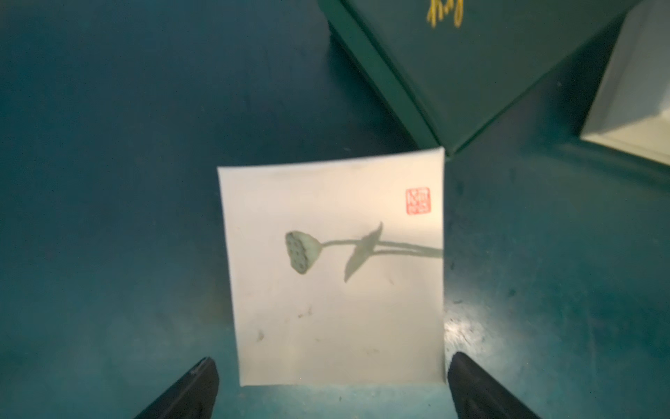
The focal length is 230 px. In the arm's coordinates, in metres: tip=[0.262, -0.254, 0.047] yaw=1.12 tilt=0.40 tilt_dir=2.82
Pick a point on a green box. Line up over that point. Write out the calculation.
Green box: pixel (471, 72)
Spot straight below the gripper: (334, 315)
Error right in the picture ≈ 0.050 m
Error up in the picture ≈ 0.100 m
Picture right, in the arm's axes = (cos(yaw), sin(yaw)) = (cos(1.12), sin(1.12)) = (0.436, 0.900)
Picture up, in the arm's axes = (-sin(yaw), cos(yaw)) = (-0.900, 0.436)
Move = error right × picture right + error up × picture up = 0.050 × (0.436, 0.900) + 0.100 × (-0.900, 0.436) = (-0.068, 0.089) m
New position = tip + move = (0.262, -0.254) + (-0.068, 0.089) = (0.194, -0.165) m
Distance to move = √((-0.068)² + 0.089²) = 0.112 m
Lined up to begin with (within 0.02 m)? 0.112 ≥ 0.02, so no
